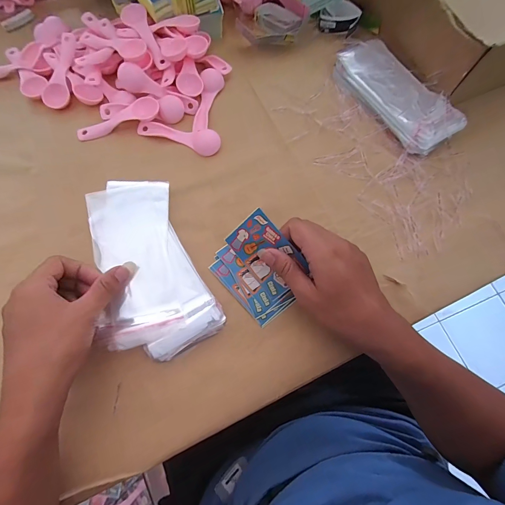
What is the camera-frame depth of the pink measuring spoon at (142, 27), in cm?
41.0
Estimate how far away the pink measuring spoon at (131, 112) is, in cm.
39.0
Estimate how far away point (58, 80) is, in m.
0.401
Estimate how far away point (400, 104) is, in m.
0.400
